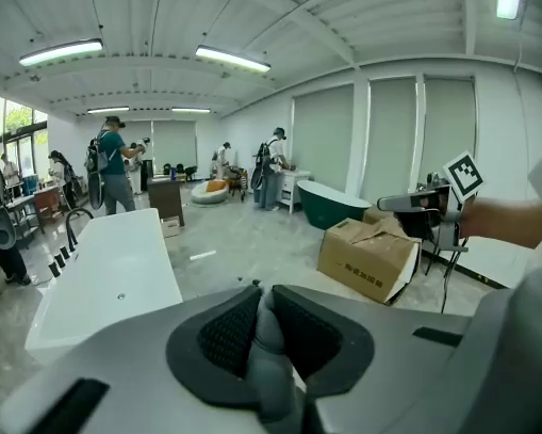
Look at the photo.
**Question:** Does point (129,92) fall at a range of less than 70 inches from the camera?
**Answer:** no

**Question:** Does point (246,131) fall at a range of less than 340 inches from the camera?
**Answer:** yes

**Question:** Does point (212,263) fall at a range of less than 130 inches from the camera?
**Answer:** yes

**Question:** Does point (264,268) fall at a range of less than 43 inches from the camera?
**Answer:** no

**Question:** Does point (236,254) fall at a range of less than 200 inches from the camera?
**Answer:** yes

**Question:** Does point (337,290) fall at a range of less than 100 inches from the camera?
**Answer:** yes

